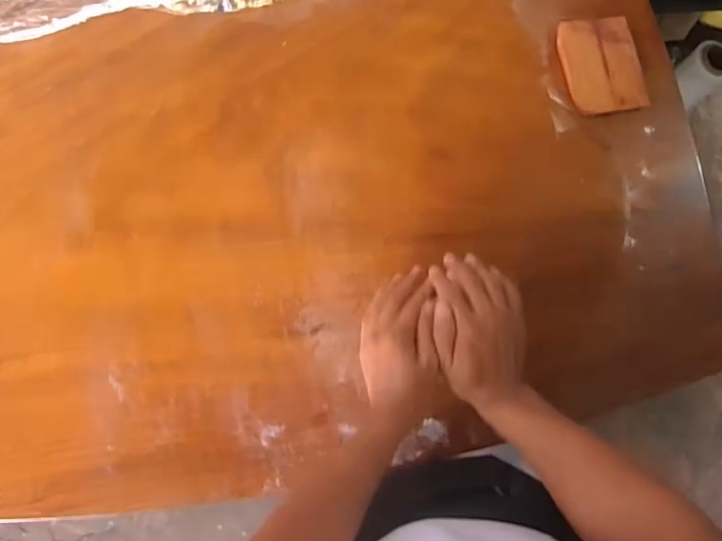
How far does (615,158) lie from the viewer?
0.699 m

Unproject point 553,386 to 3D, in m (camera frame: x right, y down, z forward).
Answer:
(0.237, 0.146, 0.689)

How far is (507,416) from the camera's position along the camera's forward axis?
54.3 centimetres

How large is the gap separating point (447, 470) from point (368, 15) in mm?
558

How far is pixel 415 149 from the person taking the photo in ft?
2.318

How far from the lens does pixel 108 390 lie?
69.5cm

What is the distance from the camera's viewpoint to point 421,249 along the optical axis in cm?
70.3

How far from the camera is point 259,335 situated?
699 mm

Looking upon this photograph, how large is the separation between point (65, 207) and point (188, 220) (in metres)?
0.185

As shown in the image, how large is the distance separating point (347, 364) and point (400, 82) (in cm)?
35.6

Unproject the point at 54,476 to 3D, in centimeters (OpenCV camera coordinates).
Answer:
(-42.0, 28.2, 68.3)

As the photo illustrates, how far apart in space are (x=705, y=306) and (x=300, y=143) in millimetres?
576

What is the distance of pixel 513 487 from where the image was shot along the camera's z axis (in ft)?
1.795

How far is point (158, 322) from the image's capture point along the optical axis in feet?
2.300

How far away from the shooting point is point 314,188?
70.6 cm

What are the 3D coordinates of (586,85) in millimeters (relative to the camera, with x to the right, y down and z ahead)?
(290, -238, 689)
